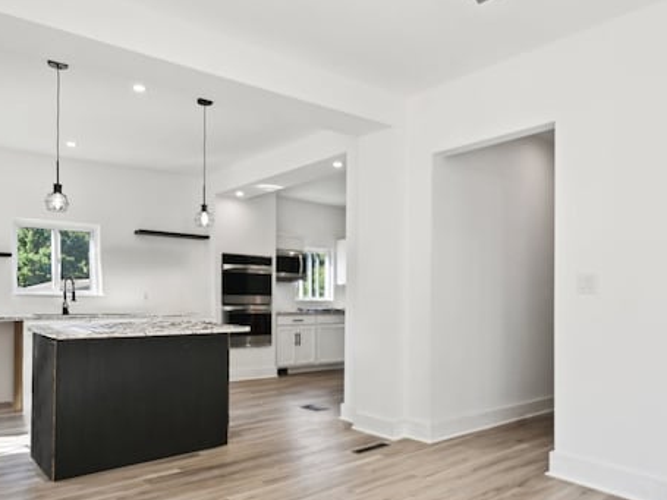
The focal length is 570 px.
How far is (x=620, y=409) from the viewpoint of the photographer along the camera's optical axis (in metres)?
3.30

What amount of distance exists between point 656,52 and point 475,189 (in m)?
1.72

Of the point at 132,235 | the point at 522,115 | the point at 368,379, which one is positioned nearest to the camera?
the point at 522,115

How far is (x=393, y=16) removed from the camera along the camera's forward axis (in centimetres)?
331

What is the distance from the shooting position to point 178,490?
10.3ft

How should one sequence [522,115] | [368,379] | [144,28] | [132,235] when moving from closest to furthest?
1. [144,28]
2. [522,115]
3. [368,379]
4. [132,235]

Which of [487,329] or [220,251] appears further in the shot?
[220,251]

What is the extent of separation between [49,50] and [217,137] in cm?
261

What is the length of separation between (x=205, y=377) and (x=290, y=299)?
449 centimetres

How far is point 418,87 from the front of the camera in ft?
14.4

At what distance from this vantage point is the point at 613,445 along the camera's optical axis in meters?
3.32

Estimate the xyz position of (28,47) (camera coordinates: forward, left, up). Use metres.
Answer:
(2.93, 1.63, 1.08)

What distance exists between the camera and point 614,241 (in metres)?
3.38

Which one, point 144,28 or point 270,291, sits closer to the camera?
point 144,28

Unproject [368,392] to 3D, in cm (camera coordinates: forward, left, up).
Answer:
(464, -28, -116)

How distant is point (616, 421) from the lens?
10.9ft

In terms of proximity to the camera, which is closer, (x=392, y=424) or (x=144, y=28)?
(x=144, y=28)

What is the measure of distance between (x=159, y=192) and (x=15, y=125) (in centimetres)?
215

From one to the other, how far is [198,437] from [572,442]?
241cm

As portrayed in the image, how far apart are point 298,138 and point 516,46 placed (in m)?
2.46

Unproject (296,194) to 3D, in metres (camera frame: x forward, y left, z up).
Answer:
(8.16, 0.54, 0.80)

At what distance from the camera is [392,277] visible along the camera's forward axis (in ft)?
14.9

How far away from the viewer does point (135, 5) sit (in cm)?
306
